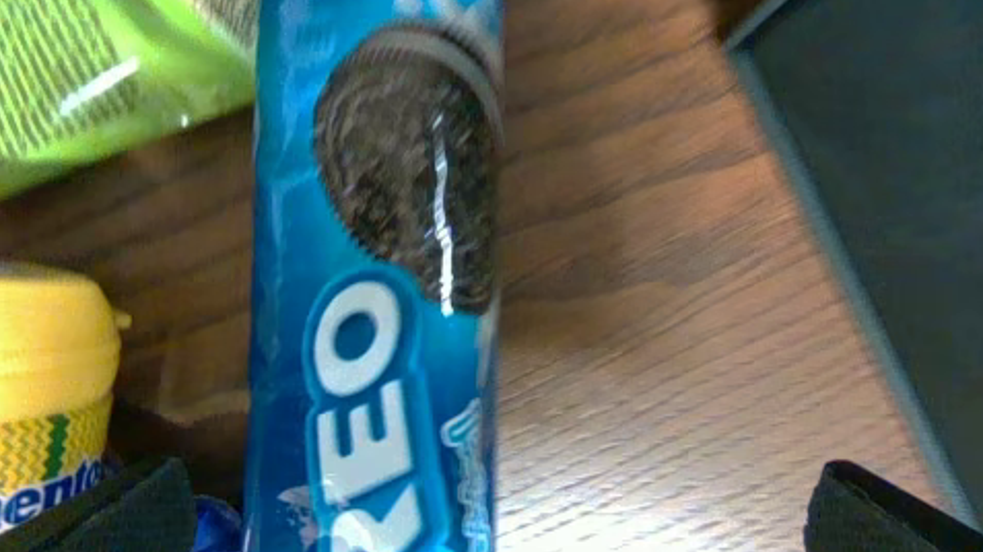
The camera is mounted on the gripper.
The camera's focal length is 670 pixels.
Would a rightward sideways sweep of the gripper, in the camera's view, be the direction that could clip the green packet at (44,7)? Answer: No
To get the Oreo pack sliding away from the green packet at (44,7), which side of it do I hit, right or left, camera view? Answer: Left
